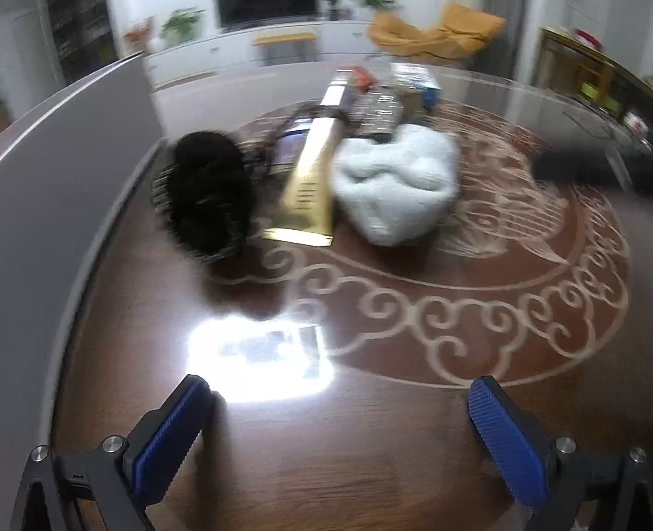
* **depth reading for pixel (432, 257):** 0.157 m
* **long gold box (x, y):** (308, 179)
* **pixel (321, 475) distance from pixel (248, 477):** 0.028 m
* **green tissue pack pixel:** no green tissue pack visible
* **distance from camera to the brown table at (346, 494):** 0.088 m
* **blue-and-white pack position in the image:** (418, 77)
